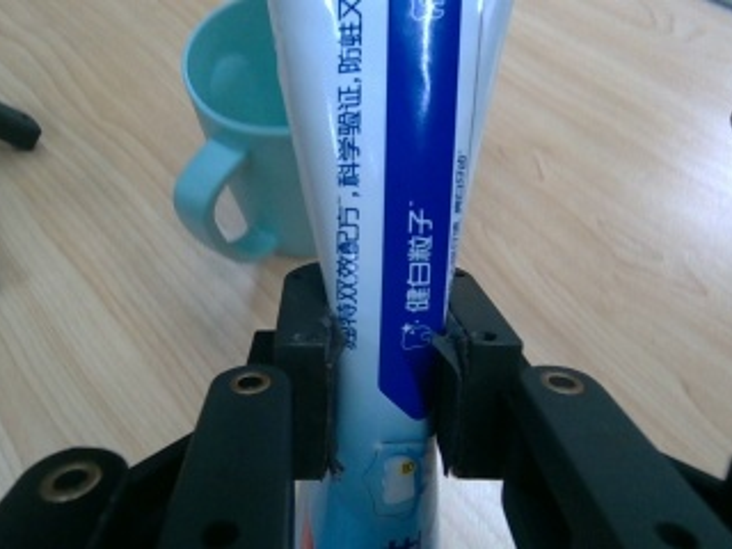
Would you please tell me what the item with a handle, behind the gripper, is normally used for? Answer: Drinking beverages
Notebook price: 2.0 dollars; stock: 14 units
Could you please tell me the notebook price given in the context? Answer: 2.0 dollars
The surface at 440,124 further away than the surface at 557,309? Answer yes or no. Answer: No
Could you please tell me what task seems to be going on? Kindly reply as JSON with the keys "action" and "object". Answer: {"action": "holding", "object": "toothpaste tube"}
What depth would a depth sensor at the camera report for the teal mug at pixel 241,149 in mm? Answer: 177
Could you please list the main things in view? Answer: Toothpaste tube, teal mug, black gripper, wooden surface
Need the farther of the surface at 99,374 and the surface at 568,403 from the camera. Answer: surface at 99,374
